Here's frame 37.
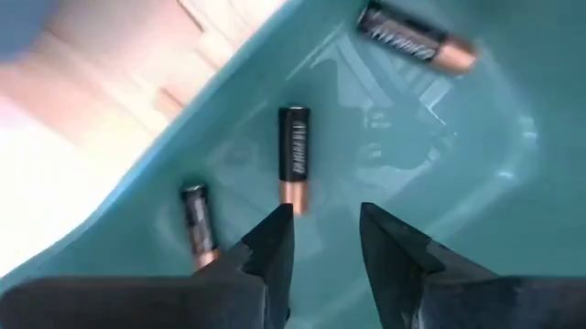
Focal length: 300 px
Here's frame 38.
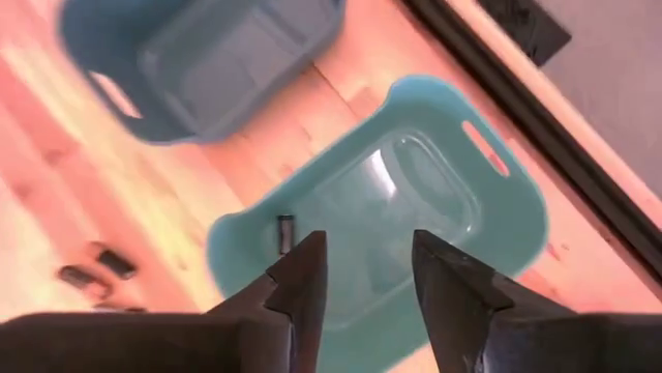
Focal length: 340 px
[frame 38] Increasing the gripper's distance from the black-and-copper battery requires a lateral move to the right.
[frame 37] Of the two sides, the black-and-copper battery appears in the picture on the right.
